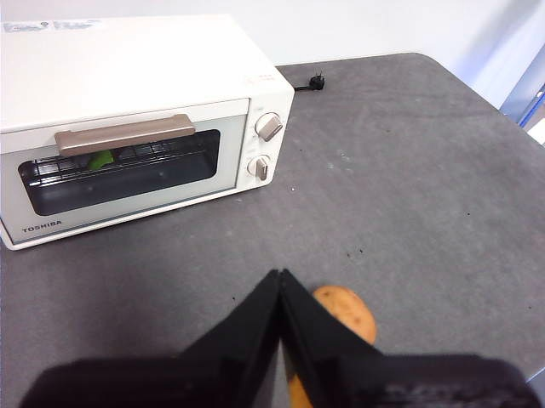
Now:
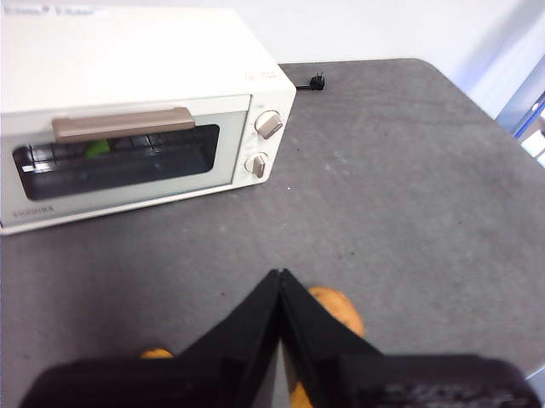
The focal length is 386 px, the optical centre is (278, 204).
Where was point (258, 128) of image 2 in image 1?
[258, 131]
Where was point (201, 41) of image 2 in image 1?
[197, 48]
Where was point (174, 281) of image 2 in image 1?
[184, 288]
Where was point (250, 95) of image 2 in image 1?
[249, 98]
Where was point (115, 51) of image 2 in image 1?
[113, 63]
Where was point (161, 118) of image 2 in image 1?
[162, 126]
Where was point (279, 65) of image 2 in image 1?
[277, 66]
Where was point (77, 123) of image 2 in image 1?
[80, 136]
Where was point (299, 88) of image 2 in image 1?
[299, 89]
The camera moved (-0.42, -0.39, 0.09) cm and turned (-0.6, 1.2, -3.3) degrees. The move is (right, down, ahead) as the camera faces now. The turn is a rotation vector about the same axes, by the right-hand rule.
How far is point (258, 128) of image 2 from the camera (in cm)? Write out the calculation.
In image 1: (258, 131)
Lens distortion: small
Corrected for the turn = (258, 131) rotated by (0.6, -1.2, 3.3) degrees = (254, 125)
Disparity in x = 254 − 258 = -4 px, too small to triangulate
Depth by eye ≈ 51.0 cm
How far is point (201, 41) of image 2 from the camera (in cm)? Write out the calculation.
In image 1: (197, 48)
Lens distortion: small
Corrected for the turn = (197, 48) rotated by (0.6, -1.2, 3.3) degrees = (197, 38)
Disparity in x = 197 − 201 = -4 px, too small to triangulate
Depth by eye ≈ 49.9 cm
